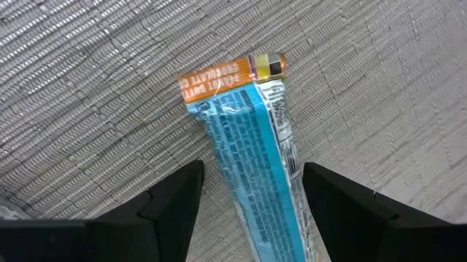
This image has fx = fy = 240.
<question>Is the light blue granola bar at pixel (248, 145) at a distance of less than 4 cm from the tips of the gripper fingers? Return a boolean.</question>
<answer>true</answer>
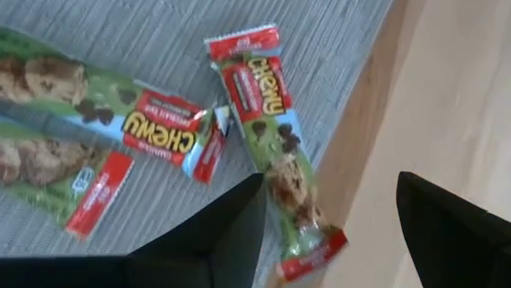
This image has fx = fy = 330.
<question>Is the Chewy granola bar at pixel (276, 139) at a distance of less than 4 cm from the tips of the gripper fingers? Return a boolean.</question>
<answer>false</answer>
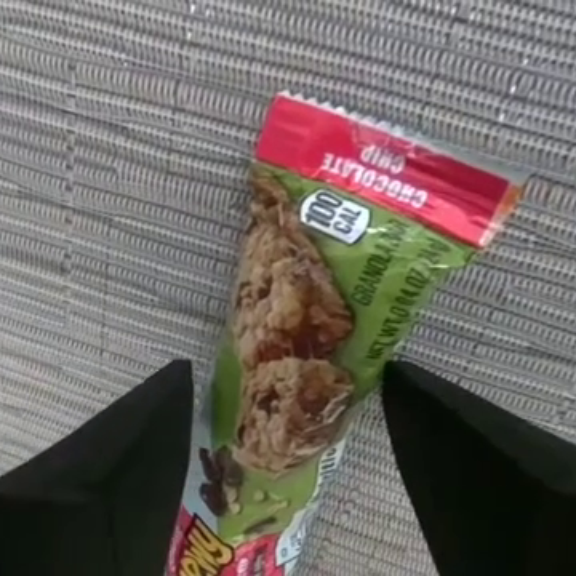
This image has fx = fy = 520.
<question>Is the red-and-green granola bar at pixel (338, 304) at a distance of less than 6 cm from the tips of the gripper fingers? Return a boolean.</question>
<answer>true</answer>
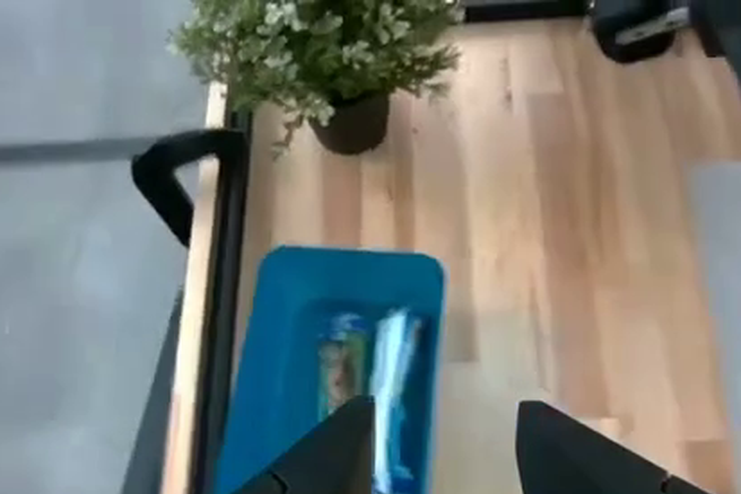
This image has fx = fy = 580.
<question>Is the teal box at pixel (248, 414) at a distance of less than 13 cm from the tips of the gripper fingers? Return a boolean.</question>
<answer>false</answer>
